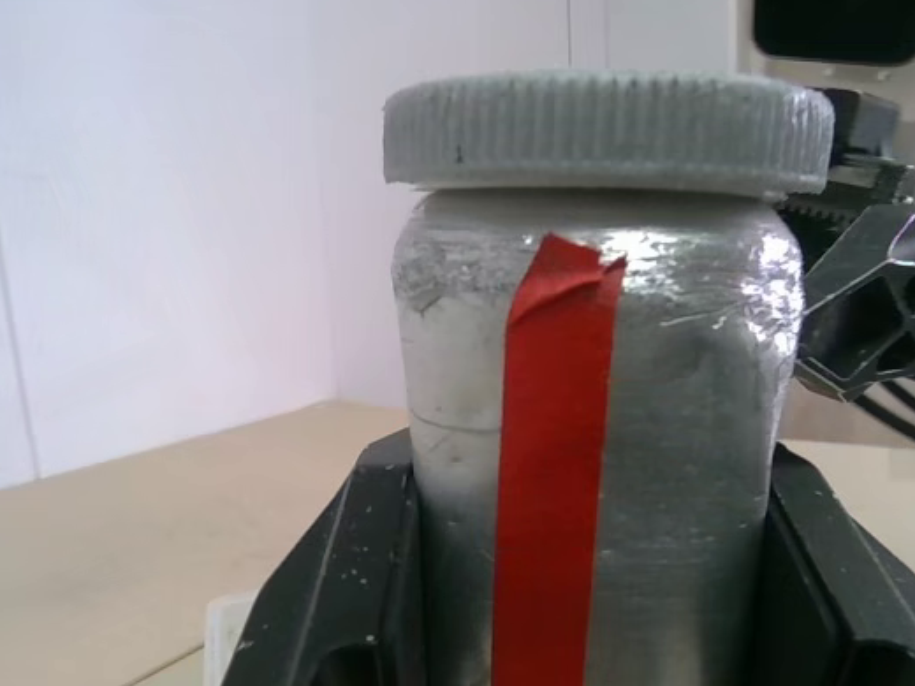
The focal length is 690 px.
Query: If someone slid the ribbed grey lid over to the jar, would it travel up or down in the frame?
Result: down
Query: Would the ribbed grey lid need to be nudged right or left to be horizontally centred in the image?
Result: left
